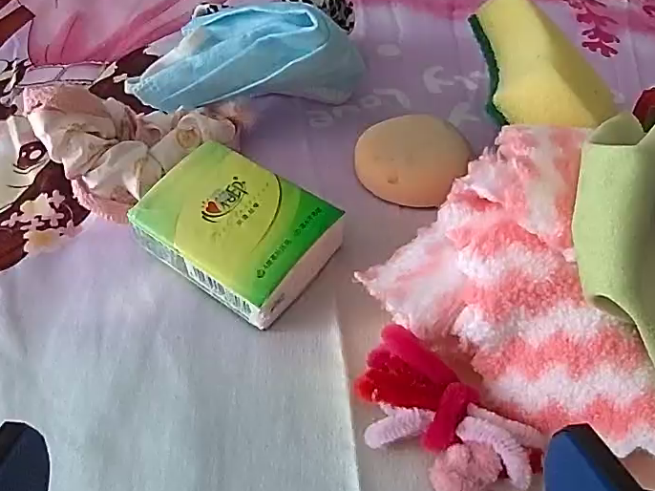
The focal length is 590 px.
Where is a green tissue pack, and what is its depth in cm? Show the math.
Location: (237, 230)
Edges: (184, 276), (271, 171)
Apparent size = √((271 - 184)² + (276 - 171)²) = 136 px
Real size ≈ 4.9 cm
Depth = focal length · real size / apparent size = 590 · 4.9 / 136 = 21.3 cm
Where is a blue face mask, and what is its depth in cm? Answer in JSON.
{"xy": [259, 62], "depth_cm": 22.9}
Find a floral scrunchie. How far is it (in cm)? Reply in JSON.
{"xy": [114, 149], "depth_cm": 21.0}
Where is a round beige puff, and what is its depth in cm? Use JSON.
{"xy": [412, 171], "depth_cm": 22.5}
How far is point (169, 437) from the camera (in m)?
0.172
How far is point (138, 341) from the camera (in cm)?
19.7
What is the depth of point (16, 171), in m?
0.272
